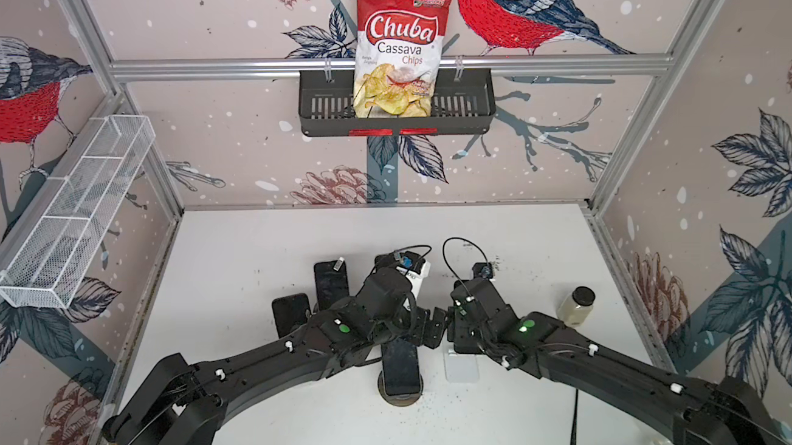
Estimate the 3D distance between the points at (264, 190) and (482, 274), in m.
0.705
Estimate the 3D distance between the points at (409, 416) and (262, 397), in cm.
44.0
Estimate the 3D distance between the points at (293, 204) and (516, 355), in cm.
83.5
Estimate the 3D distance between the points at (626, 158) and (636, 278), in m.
0.309
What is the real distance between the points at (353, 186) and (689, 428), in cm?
94.1
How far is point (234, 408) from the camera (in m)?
0.472
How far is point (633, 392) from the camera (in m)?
0.489
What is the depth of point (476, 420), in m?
0.867
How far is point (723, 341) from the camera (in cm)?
83.5
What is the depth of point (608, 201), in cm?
123.4
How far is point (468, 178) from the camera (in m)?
1.229
